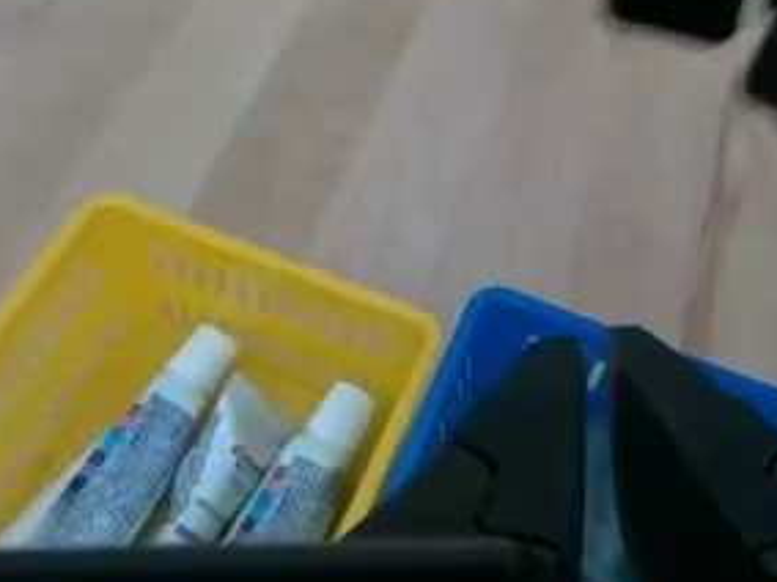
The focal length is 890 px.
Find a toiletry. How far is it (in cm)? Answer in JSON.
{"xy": [100, 506], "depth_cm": 25.0}
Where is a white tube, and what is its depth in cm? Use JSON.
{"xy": [245, 435], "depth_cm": 26.0}
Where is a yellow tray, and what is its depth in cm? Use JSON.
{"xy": [135, 275], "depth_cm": 28.1}
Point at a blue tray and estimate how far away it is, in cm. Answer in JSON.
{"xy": [509, 317], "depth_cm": 25.7}
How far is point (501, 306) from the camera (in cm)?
25.6
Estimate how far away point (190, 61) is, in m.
0.368
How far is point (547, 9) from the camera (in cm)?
41.3
